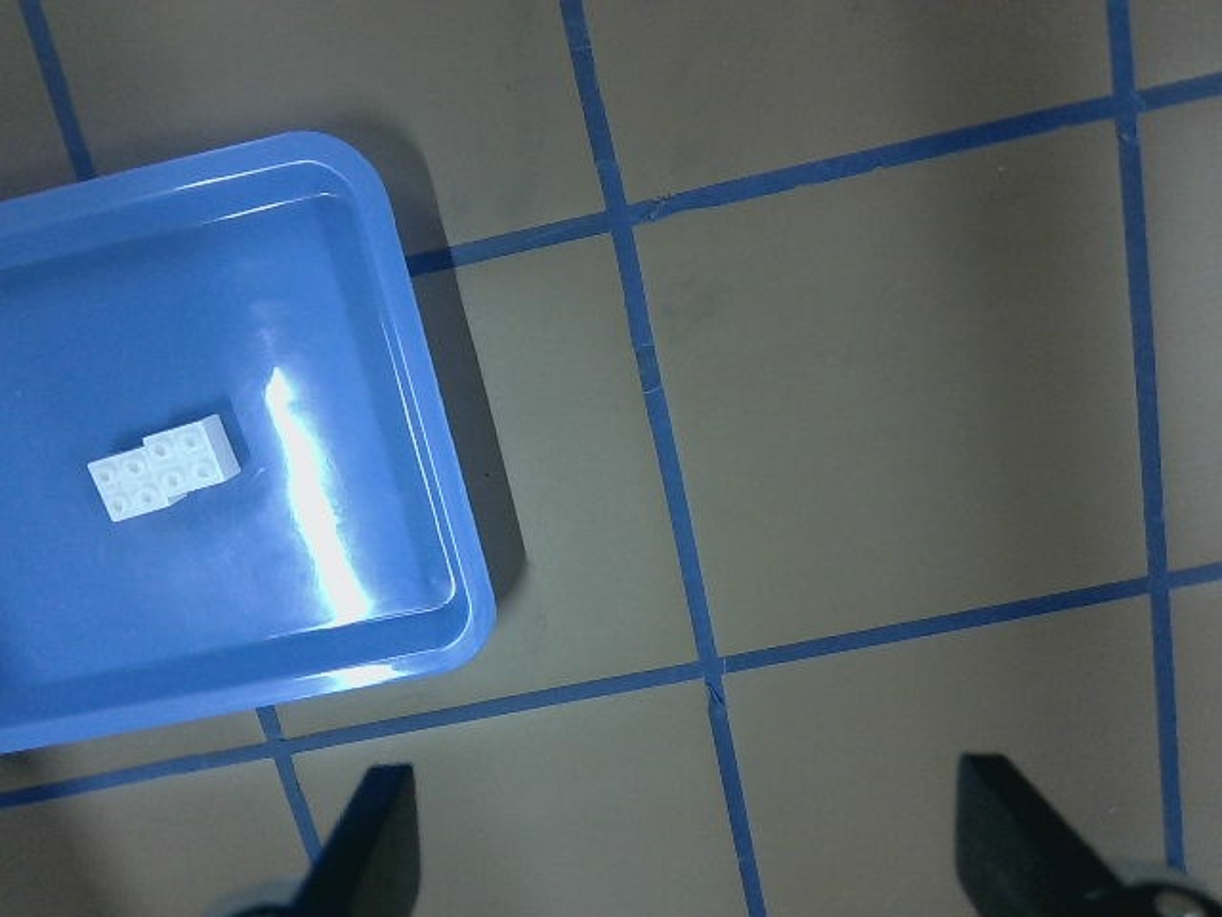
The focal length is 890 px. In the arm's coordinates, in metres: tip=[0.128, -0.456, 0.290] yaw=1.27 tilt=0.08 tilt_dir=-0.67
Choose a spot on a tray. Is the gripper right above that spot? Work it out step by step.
Tray: pixel (453, 535)
Where the gripper would land: (655, 463)
Error right in the picture ≈ -0.100 m
Error up in the picture ≈ -0.029 m
Picture right, in the arm's axes = (cos(yaw), sin(yaw)) = (cos(1.27), sin(1.27)) = (0.296, 0.955)
Picture up, in the arm's axes = (-sin(yaw), cos(yaw)) = (-0.955, 0.296)
Move = error right · picture right + error up · picture up = -0.100 · (0.296, 0.955) + (-0.029) · (-0.955, 0.296) = (-0.002, -0.104) m
Target = tip + move = (0.128, -0.456) + (-0.002, -0.104) = (0.126, -0.560) m
Length of the move = √((-0.002)² + (-0.104)²) = 0.104 m
Lined up (within 0.02 m)? 0.104 ≥ 0.02, so no
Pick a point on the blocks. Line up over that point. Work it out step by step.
Blocks: pixel (168, 467)
Where the gripper would land: (655, 463)
Error right in the picture ≈ -0.240 m
Error up in the picture ≈ 0.007 m
Picture right, in the arm's axes = (cos(yaw), sin(yaw)) = (cos(1.27), sin(1.27)) = (0.296, 0.955)
Picture up, in the arm's axes = (-sin(yaw), cos(yaw)) = (-0.955, 0.296)
Move = error right · picture right + error up · picture up = -0.240 · (0.296, 0.955) + 0.007 · (-0.955, 0.296) = (-0.078, -0.227) m
Target = tip + move = (0.128, -0.456) + (-0.078, -0.227) = (0.050, -0.683) m
Length of the move = √((-0.078)² + (-0.227)²) = 0.240 m
Already lined up (within 0.02 m)? 0.240 ≥ 0.02, so no
